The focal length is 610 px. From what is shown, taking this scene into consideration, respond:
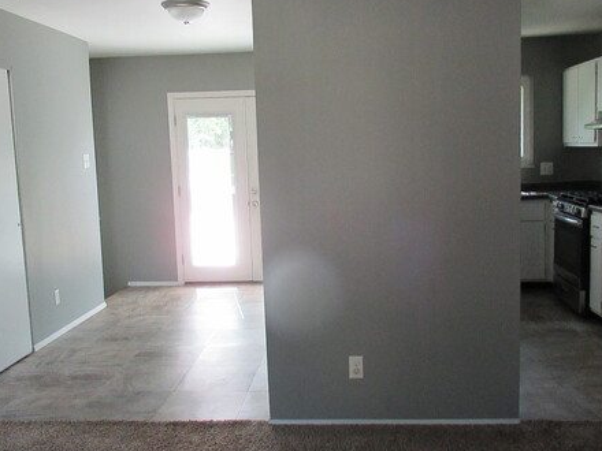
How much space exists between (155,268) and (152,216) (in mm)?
582

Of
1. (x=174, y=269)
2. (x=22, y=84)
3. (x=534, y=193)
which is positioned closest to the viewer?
(x=22, y=84)

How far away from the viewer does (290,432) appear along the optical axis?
3041 millimetres

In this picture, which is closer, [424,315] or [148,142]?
[424,315]

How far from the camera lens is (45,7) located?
4.16 metres

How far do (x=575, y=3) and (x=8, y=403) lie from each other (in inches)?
185

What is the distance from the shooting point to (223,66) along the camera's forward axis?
6445 mm

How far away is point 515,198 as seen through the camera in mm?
2890

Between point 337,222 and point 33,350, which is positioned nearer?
point 337,222

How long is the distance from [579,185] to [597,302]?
198 cm

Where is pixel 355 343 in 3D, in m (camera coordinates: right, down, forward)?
(0.27, 0.59, 3.05)

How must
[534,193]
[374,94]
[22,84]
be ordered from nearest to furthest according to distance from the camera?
[374,94] → [22,84] → [534,193]

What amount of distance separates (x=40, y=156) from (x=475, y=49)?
3.35 metres

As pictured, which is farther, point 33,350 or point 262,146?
point 33,350

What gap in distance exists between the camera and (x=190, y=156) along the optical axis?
21.6ft

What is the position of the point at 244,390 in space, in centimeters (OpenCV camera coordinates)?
(-34, 99, 366)

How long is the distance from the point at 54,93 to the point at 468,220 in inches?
140

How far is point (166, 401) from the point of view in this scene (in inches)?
140

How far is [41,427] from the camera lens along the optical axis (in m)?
3.24

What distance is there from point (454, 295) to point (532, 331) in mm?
1864

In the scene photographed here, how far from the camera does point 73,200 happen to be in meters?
5.19

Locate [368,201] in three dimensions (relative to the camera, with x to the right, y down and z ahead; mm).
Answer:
(330, -117, 2974)

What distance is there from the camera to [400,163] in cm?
293
